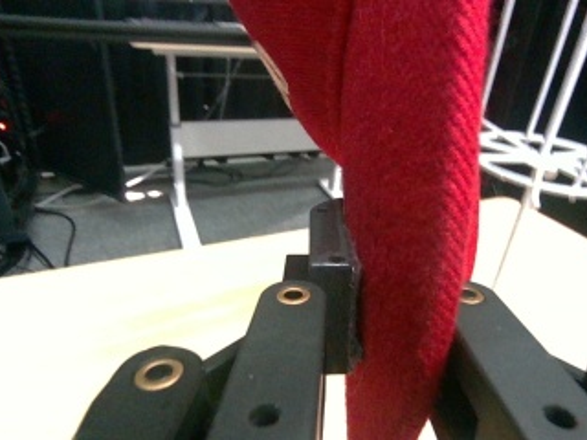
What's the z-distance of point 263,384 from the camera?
Somewhere near 5.4 cm.
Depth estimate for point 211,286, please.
Depth: 43.2 cm.
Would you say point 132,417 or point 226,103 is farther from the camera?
Point 226,103, by depth.
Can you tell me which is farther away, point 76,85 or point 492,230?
Farther: point 76,85
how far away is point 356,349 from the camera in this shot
I'd say 8.5 cm.
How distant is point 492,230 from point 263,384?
It comes to 61.8 cm.
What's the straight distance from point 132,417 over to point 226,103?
~178.8 cm
